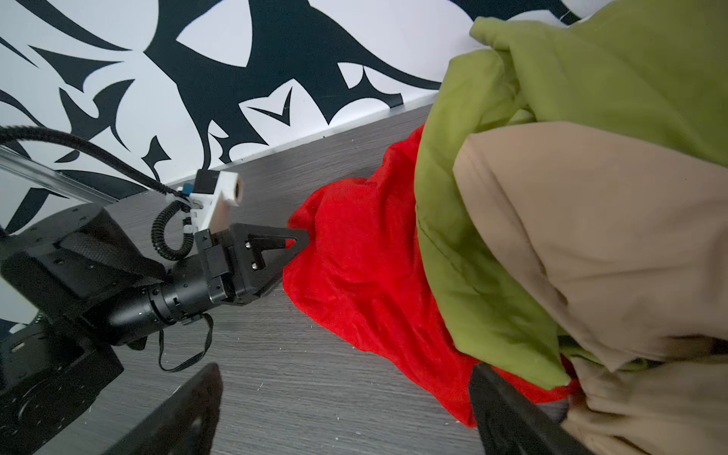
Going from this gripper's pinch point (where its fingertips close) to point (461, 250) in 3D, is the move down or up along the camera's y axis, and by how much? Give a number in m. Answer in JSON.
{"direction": "up", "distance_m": 0.036}

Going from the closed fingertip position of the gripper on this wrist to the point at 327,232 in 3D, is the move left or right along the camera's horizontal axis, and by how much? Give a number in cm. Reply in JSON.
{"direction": "left", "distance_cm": 2.2}

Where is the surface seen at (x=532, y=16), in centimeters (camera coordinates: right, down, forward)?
(19.4, -21.0, 26.8)

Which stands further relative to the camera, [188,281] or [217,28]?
[217,28]

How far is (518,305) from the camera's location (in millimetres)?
167

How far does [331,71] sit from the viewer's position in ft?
1.103

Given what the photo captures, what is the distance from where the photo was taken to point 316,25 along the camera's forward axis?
0.957ft

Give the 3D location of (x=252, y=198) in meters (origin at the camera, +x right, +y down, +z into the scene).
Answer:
(-0.151, -0.046, 0.403)

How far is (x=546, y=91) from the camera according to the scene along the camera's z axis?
147 mm

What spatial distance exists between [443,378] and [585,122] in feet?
0.576

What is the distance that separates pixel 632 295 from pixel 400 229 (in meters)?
0.142

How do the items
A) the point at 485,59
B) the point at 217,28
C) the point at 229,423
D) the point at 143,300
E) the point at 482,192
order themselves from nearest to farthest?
1. the point at 482,192
2. the point at 485,59
3. the point at 143,300
4. the point at 229,423
5. the point at 217,28

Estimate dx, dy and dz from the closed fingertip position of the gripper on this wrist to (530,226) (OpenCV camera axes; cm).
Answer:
(10.0, -5.2, 4.4)

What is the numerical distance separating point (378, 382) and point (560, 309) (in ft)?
0.512

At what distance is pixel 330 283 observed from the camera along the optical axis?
0.256 metres

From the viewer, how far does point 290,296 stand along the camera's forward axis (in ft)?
0.934

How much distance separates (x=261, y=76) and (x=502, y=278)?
14.45 inches

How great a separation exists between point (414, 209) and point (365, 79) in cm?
20.8

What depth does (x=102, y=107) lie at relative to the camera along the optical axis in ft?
1.370

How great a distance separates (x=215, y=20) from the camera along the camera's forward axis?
0.296 metres

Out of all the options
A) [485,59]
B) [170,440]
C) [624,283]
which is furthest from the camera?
[485,59]

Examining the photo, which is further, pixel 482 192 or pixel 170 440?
pixel 482 192

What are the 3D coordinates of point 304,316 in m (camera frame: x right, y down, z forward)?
(-0.049, 0.092, 0.287)

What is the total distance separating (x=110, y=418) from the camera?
361 mm

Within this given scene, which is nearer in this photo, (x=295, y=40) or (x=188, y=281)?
(x=188, y=281)

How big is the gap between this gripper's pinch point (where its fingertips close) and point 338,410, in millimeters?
177

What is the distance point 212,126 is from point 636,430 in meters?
0.549
